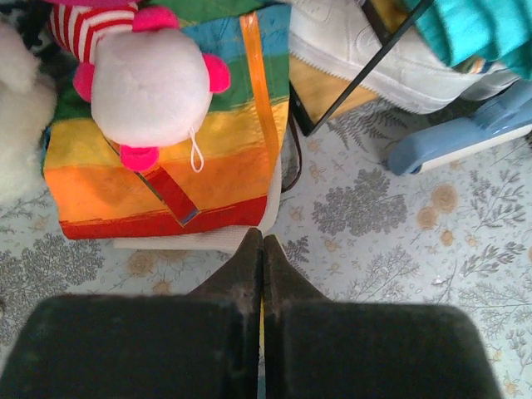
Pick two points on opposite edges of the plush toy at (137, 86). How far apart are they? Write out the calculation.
Real size ≈ 15.8 cm
Opposite edges: (74, 86), (227, 88)
Size in pixels = sqrt((227 - 74)^2 + (88 - 86)^2) = 153 px
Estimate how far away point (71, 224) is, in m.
0.326
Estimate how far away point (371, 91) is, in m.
0.410
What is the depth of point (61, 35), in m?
0.309
